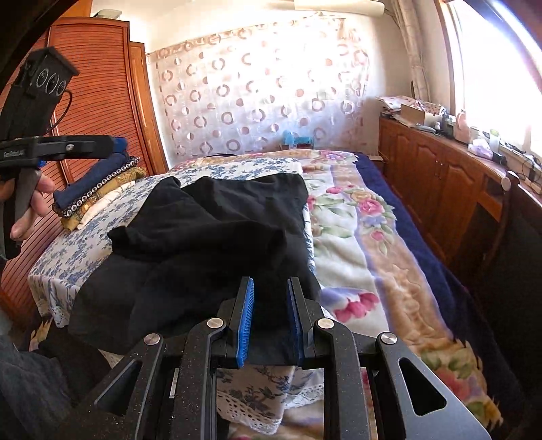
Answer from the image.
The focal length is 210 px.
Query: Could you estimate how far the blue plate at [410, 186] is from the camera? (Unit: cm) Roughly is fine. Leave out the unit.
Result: Not found.
Query: is pixel [274, 137] closer than 90 cm to the camera
Result: No.
Query: Is the bed at [359, 257] nearer to the camera than pixel [426, 238], or the other way round?
Result: bed at [359, 257]
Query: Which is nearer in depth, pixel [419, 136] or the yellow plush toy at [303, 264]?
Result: Not in this picture.
